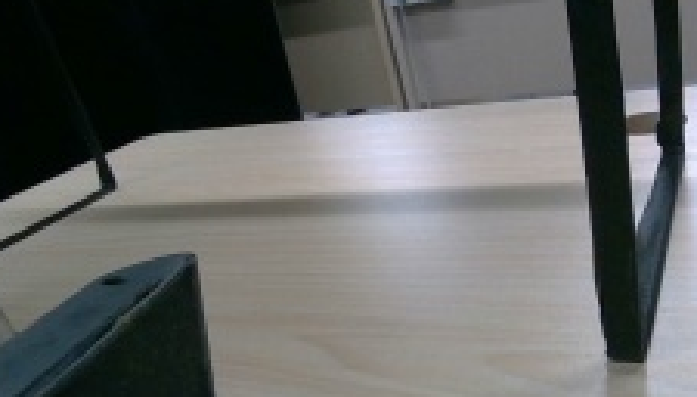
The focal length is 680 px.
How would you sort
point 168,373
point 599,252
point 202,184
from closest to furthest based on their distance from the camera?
1. point 168,373
2. point 599,252
3. point 202,184

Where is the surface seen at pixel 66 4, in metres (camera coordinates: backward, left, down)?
(-1.628, 0.606, -0.424)

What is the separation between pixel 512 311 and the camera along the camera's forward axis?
26.3 centimetres

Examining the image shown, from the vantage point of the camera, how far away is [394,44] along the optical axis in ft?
6.04

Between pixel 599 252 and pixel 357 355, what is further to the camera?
pixel 357 355

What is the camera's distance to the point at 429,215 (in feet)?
1.24

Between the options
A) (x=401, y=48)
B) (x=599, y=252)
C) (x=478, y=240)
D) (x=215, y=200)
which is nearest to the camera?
(x=599, y=252)

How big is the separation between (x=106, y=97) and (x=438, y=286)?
1529mm

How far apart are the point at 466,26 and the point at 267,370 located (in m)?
1.58

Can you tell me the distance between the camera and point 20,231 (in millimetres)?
546

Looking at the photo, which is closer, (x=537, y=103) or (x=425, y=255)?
(x=425, y=255)

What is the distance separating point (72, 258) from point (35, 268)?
23 mm

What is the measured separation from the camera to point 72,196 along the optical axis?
613mm

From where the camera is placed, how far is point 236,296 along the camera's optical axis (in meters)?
0.35

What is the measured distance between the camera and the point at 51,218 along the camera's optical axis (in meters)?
0.56

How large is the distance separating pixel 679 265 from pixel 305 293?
0.566ft

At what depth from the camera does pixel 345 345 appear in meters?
0.28

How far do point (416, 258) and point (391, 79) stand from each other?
1607 mm

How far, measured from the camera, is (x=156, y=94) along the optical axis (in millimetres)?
1684

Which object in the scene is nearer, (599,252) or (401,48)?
(599,252)

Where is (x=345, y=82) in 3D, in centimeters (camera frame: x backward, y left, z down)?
(-198.5, 0.0, -33.2)

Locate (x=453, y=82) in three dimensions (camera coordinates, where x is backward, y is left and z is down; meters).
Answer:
(-1.818, -0.289, -0.314)

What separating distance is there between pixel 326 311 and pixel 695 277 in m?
0.16
